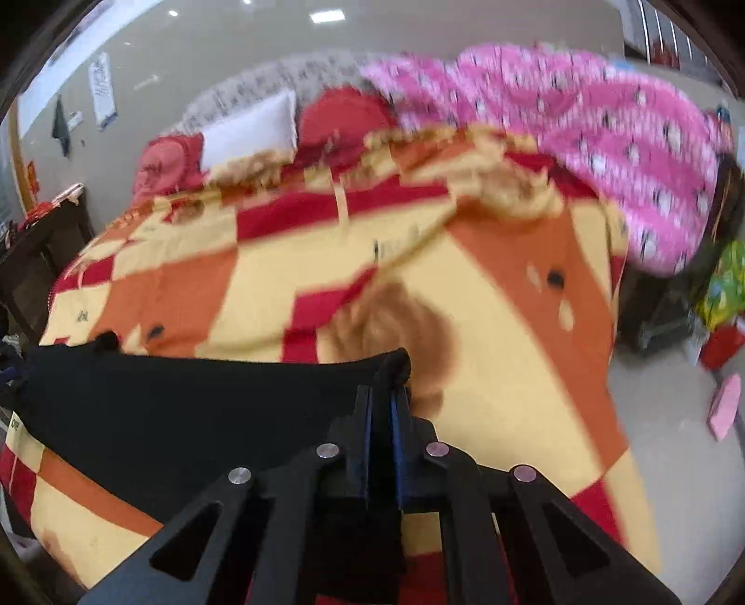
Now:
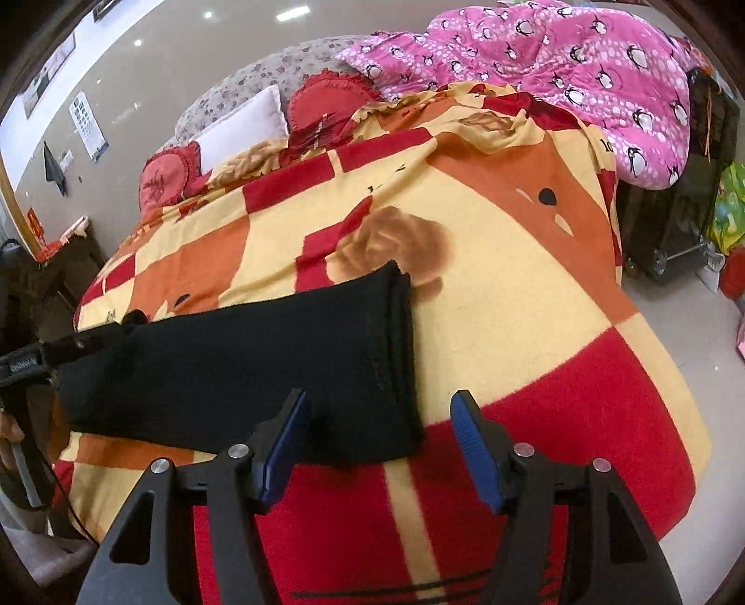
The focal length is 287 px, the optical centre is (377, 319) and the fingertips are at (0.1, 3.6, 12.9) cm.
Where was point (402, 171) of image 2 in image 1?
[415, 237]
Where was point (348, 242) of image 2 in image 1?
[344, 317]
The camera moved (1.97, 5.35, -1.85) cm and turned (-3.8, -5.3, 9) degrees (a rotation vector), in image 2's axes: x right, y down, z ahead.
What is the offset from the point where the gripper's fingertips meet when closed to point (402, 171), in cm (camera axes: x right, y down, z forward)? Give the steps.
Same point in image 1: (415, 237)
Lens distortion: too large to triangulate
Depth by eye ≈ 27.5 cm
Right of the camera ≈ 2.7 cm
Down from the camera ≈ -15.6 cm
Offset = (right, down, depth) − fingertips = (2.7, -15.6, 27.5) − (0.1, 3.6, 12.9) = (2.6, -19.2, 14.6) cm
Between the fingers? no
